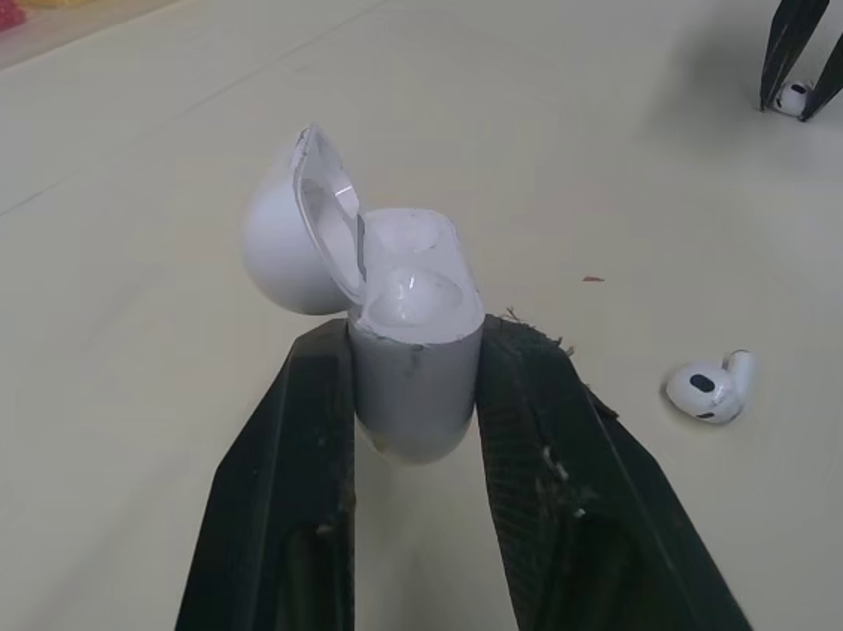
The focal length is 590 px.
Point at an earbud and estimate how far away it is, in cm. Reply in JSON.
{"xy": [709, 390], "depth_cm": 15.1}
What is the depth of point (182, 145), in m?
0.289
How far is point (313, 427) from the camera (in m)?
0.068
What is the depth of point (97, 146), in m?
0.293
